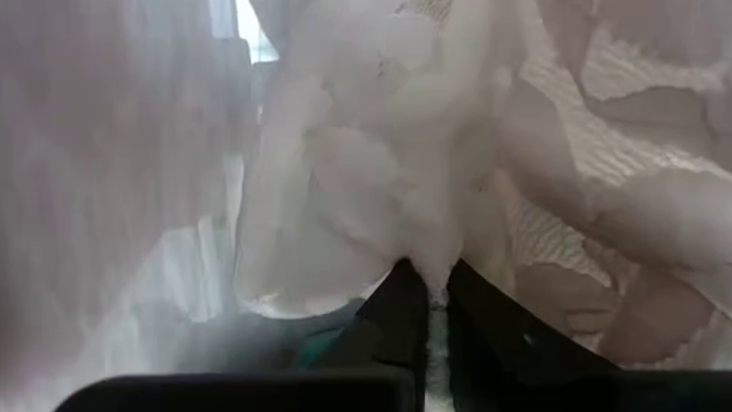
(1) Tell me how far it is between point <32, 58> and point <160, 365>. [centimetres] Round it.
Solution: approx. 11 centimetres
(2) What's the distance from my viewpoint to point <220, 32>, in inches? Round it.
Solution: approx. 5 inches
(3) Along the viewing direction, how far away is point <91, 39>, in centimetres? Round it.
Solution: approx. 13 centimetres
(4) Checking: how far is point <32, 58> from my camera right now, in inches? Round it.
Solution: approx. 5 inches
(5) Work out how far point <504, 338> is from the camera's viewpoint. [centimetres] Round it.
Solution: approx. 7 centimetres
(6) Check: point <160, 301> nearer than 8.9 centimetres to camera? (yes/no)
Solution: no
